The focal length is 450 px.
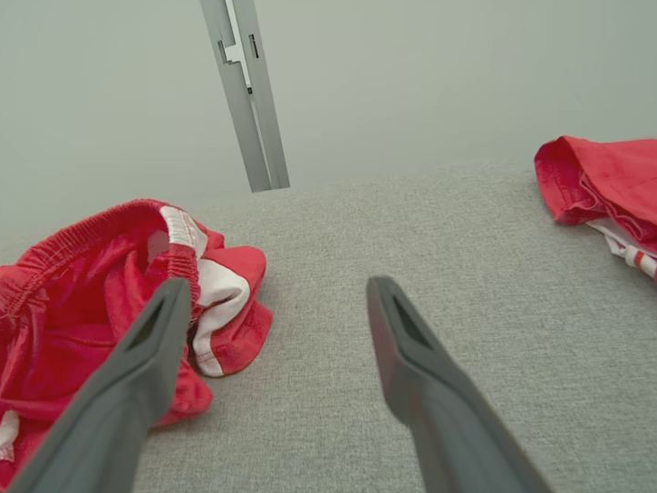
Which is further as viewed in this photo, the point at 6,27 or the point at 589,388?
the point at 6,27

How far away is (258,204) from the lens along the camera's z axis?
45.9cm

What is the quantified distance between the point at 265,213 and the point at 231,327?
0.195 meters

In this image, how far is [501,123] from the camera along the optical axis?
758mm

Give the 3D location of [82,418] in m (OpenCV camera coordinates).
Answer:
(-0.038, 0.027, 0.065)

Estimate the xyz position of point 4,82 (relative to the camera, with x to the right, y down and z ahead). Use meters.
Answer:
(-0.580, -0.298, 0.732)

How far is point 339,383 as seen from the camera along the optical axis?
242 mm

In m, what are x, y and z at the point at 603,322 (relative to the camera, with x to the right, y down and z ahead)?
(0.146, 0.041, 0.258)

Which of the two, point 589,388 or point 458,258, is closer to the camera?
point 589,388

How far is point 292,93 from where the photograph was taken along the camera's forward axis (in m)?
0.736

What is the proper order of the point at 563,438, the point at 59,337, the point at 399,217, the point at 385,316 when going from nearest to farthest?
the point at 385,316
the point at 563,438
the point at 59,337
the point at 399,217

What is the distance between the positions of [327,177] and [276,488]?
0.653 meters

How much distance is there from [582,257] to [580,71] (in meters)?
0.533

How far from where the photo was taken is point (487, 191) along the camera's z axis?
1.326ft

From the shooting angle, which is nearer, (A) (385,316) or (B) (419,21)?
(A) (385,316)

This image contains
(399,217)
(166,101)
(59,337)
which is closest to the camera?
(59,337)

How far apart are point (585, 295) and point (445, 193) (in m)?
0.163

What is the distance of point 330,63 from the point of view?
712 mm

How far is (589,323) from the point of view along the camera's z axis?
25.9cm

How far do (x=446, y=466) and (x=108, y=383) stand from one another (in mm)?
56

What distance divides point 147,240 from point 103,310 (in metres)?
0.049

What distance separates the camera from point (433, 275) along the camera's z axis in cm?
30.7

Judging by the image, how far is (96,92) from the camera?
2.437ft
